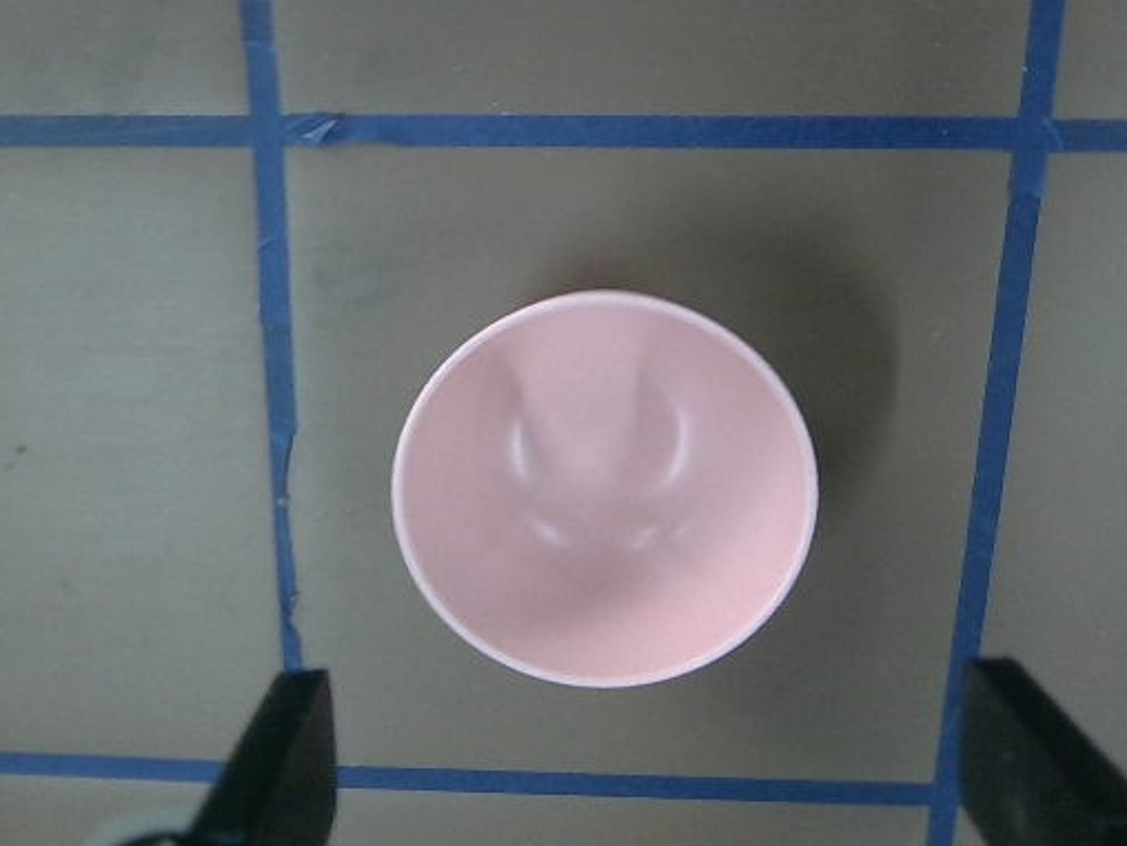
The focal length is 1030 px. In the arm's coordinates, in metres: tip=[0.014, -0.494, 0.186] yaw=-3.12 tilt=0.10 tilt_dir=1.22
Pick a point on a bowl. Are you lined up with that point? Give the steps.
Bowl: pixel (606, 467)
Where the gripper would land: (625, 389)
Gap right in the picture ≈ -0.007 m
Gap up in the picture ≈ -0.028 m
Picture right, in the arm's axes = (cos(yaw), sin(yaw)) = (cos(-3.12), sin(-3.12)) = (-1.000, -0.022)
Picture up, in the arm's axes = (-sin(yaw), cos(yaw)) = (0.022, -1.000)
Move = gap right × picture right + gap up × picture up = -0.007 × (-1.000, -0.022) + (-0.028) × (0.022, -1.000) = (0.006, 0.028) m
New position = tip + move = (0.014, -0.494) + (0.006, 0.028) = (0.020, -0.466) m
Length of the move = √(0.006² + 0.028²) = 0.029 m
Lined up (within 0.02 m)? 0.029 ≥ 0.02, so no
